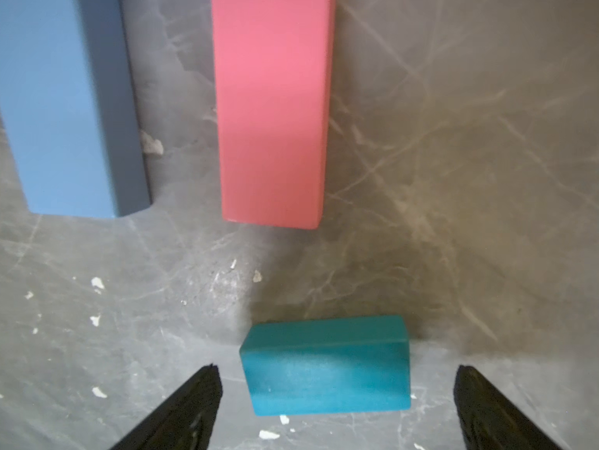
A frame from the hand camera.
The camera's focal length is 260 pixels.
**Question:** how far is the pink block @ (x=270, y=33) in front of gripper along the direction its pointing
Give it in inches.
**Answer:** 0.6 in

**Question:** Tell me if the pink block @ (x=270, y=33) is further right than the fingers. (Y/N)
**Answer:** N

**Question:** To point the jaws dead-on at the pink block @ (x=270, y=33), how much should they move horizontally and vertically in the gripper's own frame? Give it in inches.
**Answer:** left 0.6 in; up 3.9 in

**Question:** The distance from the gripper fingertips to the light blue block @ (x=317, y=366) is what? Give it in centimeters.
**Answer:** 0.9 cm

